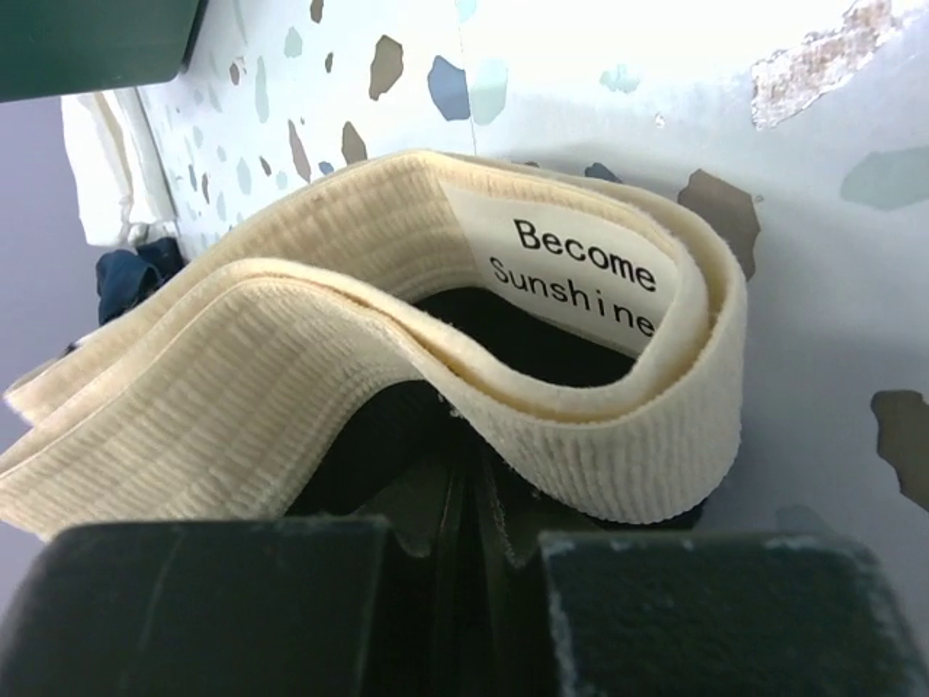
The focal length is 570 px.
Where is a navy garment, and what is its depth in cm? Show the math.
Pixel: (131, 276)
Endpoints: (97, 293), (177, 248)
Size in pixels = sqrt((177 - 97)**2 + (293 - 248)**2) = 92 px
Physical size ~ 6.1 cm
Depth = focal length * physical size / size in pixels = 570 * 6.1 / 92 = 37.8 cm
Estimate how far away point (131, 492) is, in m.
0.096
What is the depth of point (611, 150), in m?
0.094
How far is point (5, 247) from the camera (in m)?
0.540
